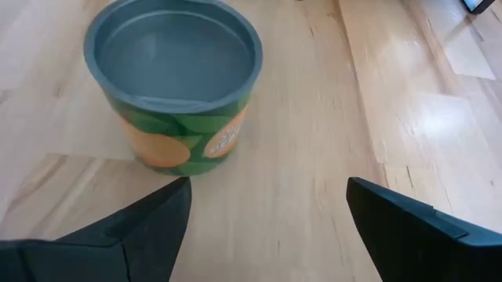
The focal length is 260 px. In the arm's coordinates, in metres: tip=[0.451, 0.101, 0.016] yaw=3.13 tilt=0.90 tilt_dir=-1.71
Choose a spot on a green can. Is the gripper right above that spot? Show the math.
Green can: at (173, 49)
Spot straight below the gripper: (261, 203)
Gap right in the picture: about -0.049 m
Gap up in the picture: about 0.051 m
Picture right, in the arm's axes = (cos(yaw), sin(yaw)) = (cos(3.13), sin(3.13)) = (-1.000, 0.012)
Picture up, in the arm's axes = (-sin(yaw), cos(yaw)) = (-0.012, -1.000)
Move = gap right * picture right + gap up * picture up = -0.049 * (-1.000, 0.012) + 0.051 * (-0.012, -1.000) = (0.048, -0.052) m
Goal = tip + move = (0.451, 0.101) + (0.048, -0.052) = (0.499, 0.049) m
Length of the move = sqrt(0.048^2 + (-0.052)^2) = 0.071 m
Lined up (within 0.02 m)? 0.071 >= 0.02, so no
